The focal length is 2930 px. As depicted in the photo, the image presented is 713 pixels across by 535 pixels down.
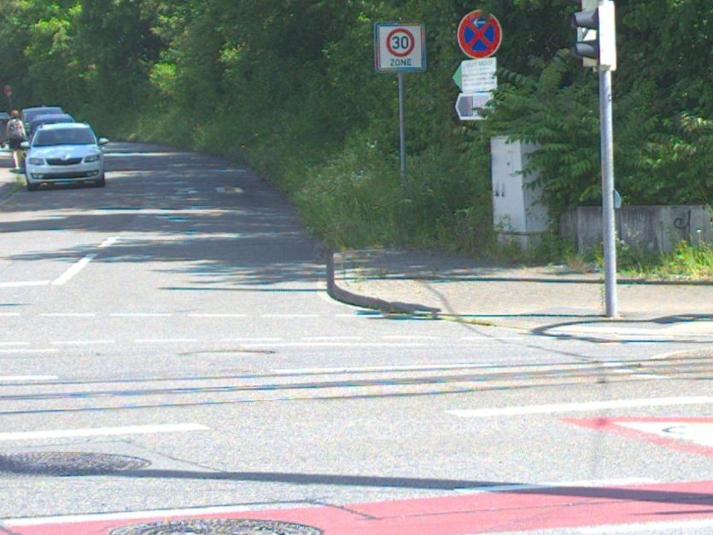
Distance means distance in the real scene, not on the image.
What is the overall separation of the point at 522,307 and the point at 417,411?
1211 cm

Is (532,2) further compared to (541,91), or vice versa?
(532,2)

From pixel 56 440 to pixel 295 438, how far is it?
4.03 ft

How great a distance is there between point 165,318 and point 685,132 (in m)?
8.38

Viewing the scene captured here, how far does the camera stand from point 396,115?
5520 cm

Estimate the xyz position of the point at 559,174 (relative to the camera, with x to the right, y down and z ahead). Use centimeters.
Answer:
(225, -102, 3234)

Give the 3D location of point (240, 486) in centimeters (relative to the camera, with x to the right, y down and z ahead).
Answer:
(-53, 99, 1339)

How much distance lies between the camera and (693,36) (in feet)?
109

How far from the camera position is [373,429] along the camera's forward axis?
15.6m

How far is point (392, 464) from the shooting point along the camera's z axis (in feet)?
46.5

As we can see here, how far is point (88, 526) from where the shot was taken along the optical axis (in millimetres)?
12263

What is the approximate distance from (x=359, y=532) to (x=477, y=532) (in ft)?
1.61

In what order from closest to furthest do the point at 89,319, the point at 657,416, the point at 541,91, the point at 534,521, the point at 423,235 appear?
the point at 534,521 < the point at 657,416 < the point at 89,319 < the point at 541,91 < the point at 423,235

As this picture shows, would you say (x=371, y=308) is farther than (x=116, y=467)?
Yes

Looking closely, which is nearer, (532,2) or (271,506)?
(271,506)

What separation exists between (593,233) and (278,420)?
16.6 m

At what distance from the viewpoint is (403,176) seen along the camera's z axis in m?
42.0

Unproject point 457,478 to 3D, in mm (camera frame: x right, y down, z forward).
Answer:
(471, 978, 13684)

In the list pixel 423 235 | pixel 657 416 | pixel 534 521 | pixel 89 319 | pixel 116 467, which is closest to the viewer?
pixel 534 521

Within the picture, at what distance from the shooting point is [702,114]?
3346 centimetres

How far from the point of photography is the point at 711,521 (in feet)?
40.4

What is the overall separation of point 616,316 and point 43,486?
47.3ft

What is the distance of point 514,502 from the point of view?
1286cm
